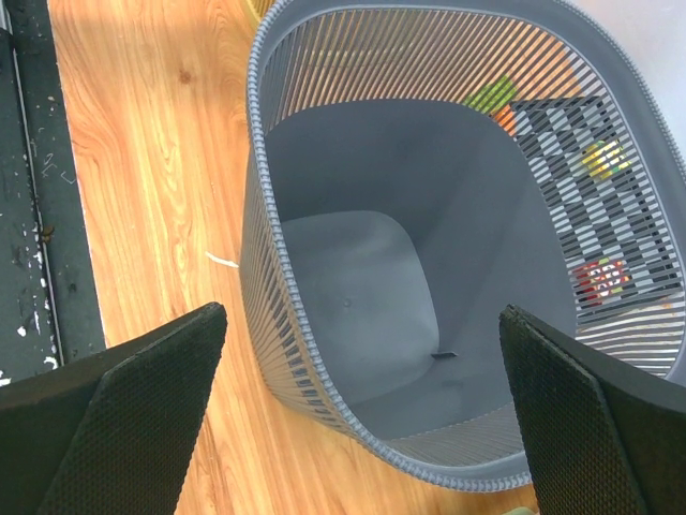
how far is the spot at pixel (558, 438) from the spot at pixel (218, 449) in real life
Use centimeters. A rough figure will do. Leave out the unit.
38
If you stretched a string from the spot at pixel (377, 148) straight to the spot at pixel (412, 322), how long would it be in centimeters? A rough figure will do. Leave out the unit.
20
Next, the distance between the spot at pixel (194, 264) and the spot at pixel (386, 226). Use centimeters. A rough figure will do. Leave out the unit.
21
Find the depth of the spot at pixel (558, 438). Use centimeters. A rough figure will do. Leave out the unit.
10
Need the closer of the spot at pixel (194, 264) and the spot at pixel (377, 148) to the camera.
spot at pixel (377, 148)
